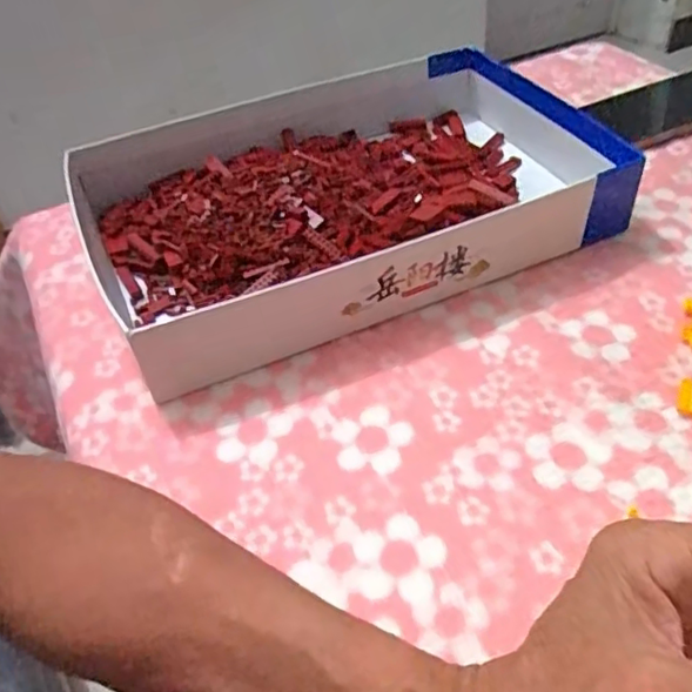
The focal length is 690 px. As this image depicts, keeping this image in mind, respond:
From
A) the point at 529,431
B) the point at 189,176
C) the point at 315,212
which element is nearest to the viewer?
the point at 529,431

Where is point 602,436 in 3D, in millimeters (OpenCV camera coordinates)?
(138, 49, 369)

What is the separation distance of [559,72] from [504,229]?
0.35m

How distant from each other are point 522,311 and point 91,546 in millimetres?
292

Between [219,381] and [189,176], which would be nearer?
[219,381]

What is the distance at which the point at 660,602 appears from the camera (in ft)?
0.65

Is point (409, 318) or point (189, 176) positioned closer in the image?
point (409, 318)

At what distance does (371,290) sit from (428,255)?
1.58 inches

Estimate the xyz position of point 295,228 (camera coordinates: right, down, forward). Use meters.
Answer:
(-0.035, -0.081, 0.474)

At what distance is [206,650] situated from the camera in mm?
249

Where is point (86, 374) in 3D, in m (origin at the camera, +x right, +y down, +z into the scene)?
(-0.160, 0.017, 0.424)

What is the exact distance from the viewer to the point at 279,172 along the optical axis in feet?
1.68

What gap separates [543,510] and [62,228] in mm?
403

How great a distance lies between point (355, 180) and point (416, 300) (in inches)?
5.16

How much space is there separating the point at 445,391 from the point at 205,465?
0.14 metres

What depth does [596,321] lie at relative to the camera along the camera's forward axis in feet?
1.43

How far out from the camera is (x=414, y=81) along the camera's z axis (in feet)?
2.02

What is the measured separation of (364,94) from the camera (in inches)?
23.72

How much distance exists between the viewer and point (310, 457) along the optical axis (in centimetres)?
36.9

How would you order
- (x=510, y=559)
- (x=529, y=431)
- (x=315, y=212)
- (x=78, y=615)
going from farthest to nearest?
(x=315, y=212), (x=529, y=431), (x=510, y=559), (x=78, y=615)

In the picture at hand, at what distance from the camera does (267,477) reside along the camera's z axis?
36.1cm

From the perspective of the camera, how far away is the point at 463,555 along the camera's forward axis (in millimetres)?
325

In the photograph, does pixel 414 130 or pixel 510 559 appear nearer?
pixel 510 559
